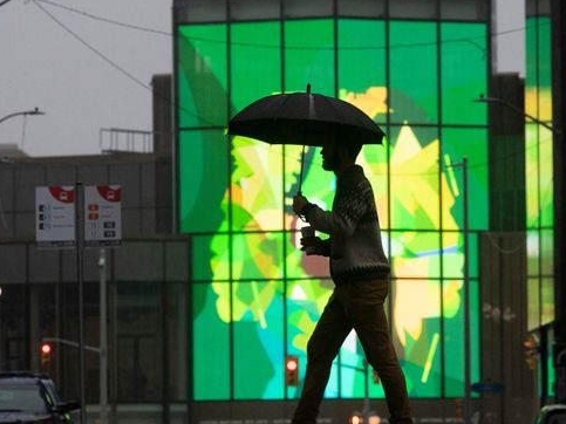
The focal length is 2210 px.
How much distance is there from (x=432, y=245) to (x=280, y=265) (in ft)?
16.6

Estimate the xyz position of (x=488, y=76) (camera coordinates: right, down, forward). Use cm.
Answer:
(682, -450, 7337)

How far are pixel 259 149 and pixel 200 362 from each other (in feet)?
23.8

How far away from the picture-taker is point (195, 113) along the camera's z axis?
73316mm

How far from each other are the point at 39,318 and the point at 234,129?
60712mm

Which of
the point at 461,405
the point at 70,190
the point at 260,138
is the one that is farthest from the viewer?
the point at 461,405

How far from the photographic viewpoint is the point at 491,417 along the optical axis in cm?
7313

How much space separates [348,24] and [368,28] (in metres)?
0.69

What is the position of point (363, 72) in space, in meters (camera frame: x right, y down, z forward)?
(2.68, -4.64, 73.18)

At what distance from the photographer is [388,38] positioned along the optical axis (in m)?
73.4

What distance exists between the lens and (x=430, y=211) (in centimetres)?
7256

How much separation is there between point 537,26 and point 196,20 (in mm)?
13059

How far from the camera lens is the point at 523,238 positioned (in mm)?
73641

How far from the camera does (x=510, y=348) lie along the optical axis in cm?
7394

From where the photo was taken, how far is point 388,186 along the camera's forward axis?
72776 millimetres

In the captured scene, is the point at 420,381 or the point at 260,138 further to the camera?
the point at 420,381

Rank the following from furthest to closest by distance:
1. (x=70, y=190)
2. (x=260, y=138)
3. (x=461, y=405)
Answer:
(x=461, y=405)
(x=70, y=190)
(x=260, y=138)

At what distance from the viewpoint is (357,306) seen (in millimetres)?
13617

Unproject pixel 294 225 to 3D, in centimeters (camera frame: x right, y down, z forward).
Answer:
(38, 44, 7244)

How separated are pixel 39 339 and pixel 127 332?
3.56 metres

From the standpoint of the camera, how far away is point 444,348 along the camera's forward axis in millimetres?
71599

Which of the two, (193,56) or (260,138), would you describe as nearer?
(260,138)
